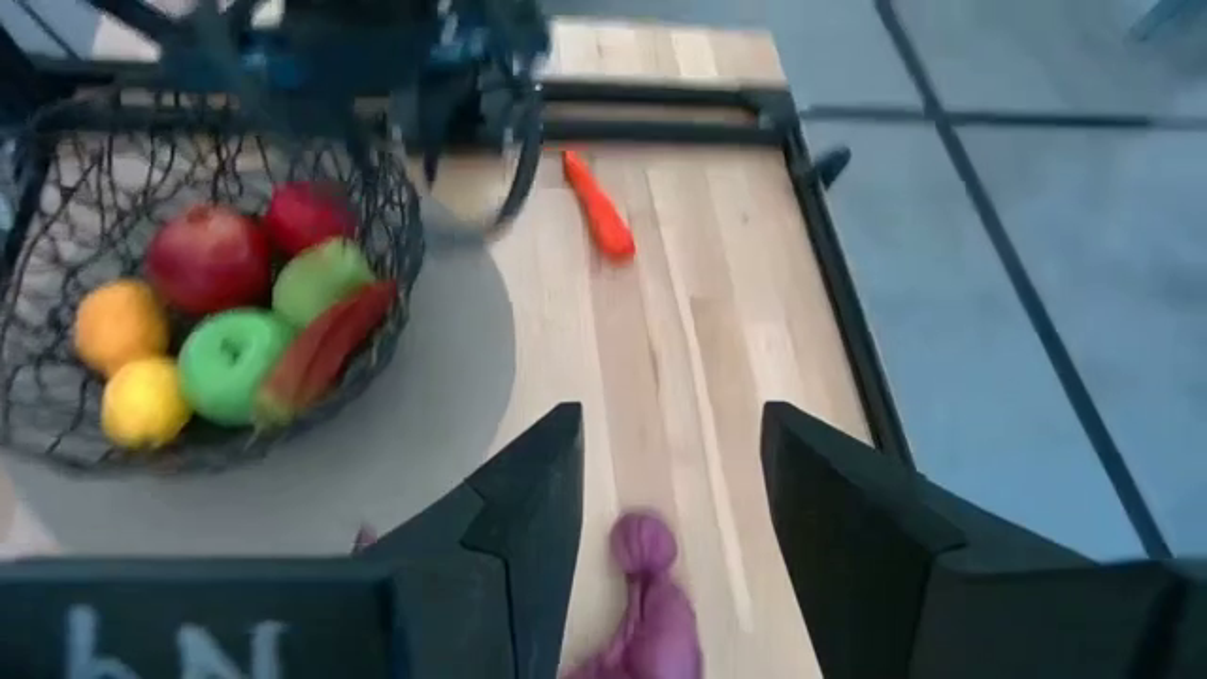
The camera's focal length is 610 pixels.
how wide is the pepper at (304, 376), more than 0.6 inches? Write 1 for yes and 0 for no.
1
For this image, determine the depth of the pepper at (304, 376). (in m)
About 0.395 meters
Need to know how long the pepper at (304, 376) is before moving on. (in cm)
About 12.2 centimeters
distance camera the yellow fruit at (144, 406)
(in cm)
About 39.4 centimeters
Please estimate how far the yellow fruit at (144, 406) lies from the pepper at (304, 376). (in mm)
About 108 millimeters
